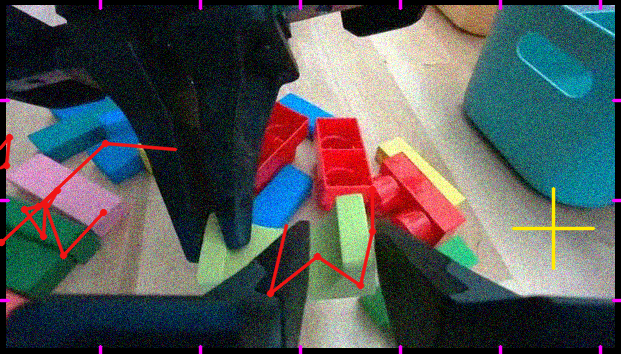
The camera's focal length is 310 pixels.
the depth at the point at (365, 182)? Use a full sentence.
The estimated depth of the point at (365, 182) from the camera is 20.0 centimetres.
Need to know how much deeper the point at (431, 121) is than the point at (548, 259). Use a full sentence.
Taking the point at (548, 259) as the reference, the point at (431, 121) is farther away by 8.1 centimetres.
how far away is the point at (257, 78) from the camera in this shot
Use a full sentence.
The camera is separated from the point at (257, 78) by 11.4 centimetres.
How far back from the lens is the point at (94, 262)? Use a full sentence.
The camera is separated from the point at (94, 262) by 18.4 centimetres.
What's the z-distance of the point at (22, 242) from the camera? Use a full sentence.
From the look of it, the point at (22, 242) is 17.1 centimetres from the camera.
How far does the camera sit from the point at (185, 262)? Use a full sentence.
Seen from the camera, the point at (185, 262) lies at a depth of 19.0 centimetres.
